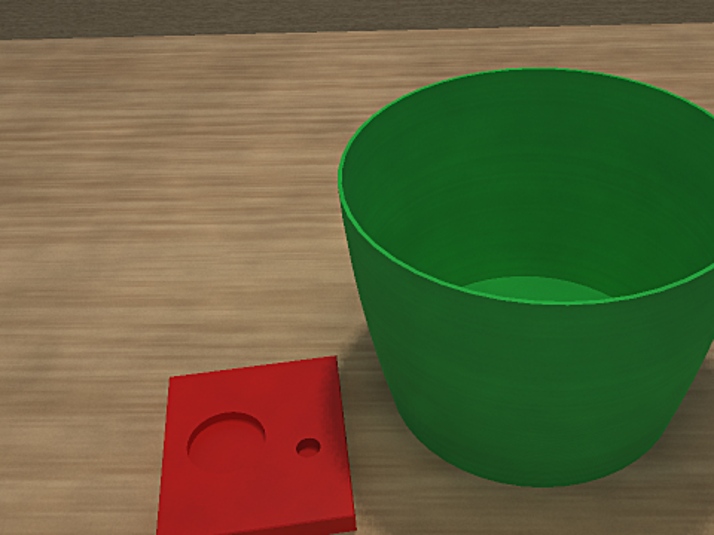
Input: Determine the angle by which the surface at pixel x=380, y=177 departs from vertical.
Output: 4°
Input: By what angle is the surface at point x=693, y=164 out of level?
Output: 86°
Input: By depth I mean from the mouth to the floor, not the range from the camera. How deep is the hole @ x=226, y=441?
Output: 0.4 cm
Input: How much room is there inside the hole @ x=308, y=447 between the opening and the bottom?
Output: 0.5 cm
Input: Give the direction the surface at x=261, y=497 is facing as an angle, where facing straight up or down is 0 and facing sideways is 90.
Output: 0°
